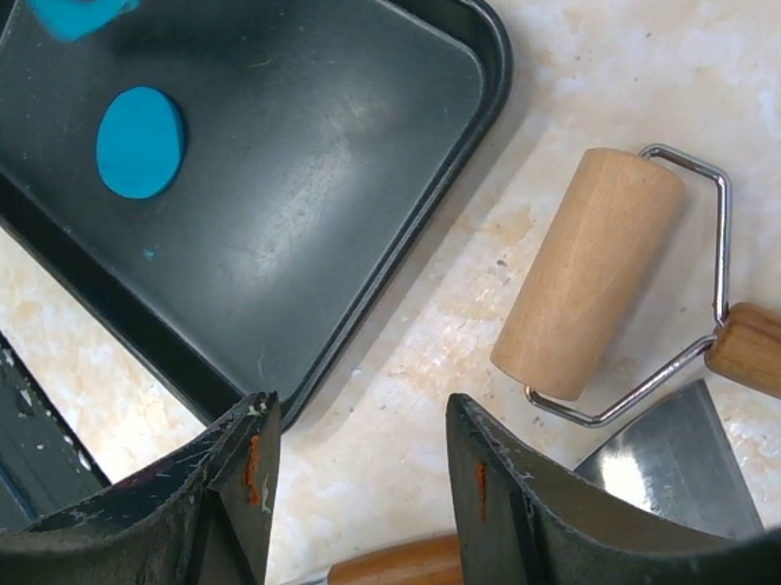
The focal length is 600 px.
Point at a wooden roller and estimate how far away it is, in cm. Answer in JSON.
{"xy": [621, 202], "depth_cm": 21.8}
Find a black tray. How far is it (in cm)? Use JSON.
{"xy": [337, 86], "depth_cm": 30.2}
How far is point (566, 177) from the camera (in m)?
0.26
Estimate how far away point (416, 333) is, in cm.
29.1
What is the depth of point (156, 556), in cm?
6.8
